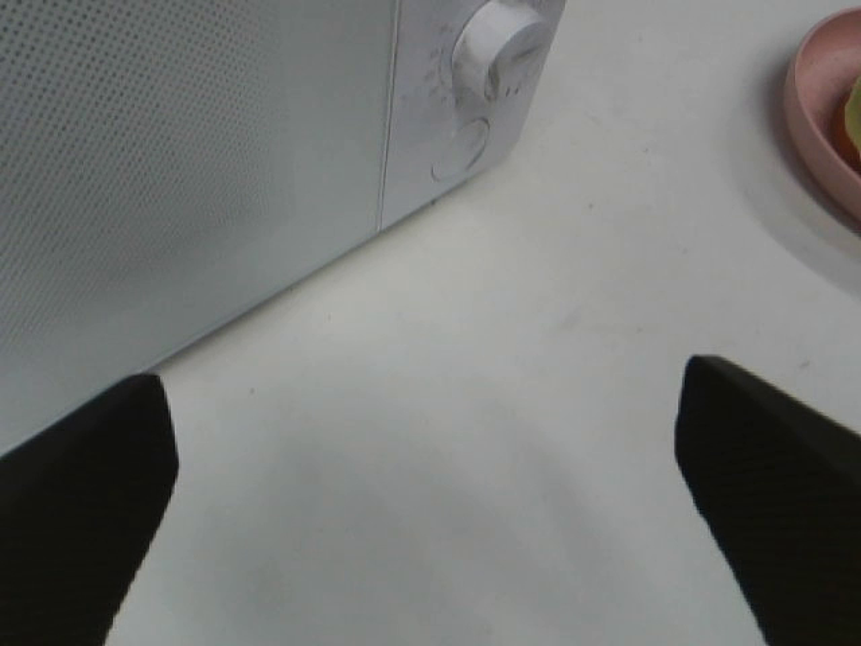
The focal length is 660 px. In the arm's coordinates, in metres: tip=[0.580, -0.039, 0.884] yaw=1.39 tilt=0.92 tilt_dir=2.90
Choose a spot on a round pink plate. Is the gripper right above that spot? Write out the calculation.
Round pink plate: at (826, 66)
Where the gripper would land: (382, 585)
Offset right in the image ~ 0.253 m
Offset up in the image ~ 0.293 m
Image right, in the arm's axes = (cos(yaw), sin(yaw)) = (cos(1.39), sin(1.39)) = (0.180, 0.984)
Image up, in the arm's axes = (-sin(yaw), cos(yaw)) = (-0.984, 0.180)
Move = offset right * image right + offset up * image up = 0.253 * (0.180, 0.984) + 0.293 * (-0.984, 0.180) = (-0.243, 0.302) m
Target = tip + move = (0.580, -0.039) + (-0.243, 0.302) = (0.337, 0.263) m
Length of the move = sqrt((-0.243)**2 + 0.302**2) = 0.388 m
Lined up (within 0.02 m)? 0.388 >= 0.02, so no
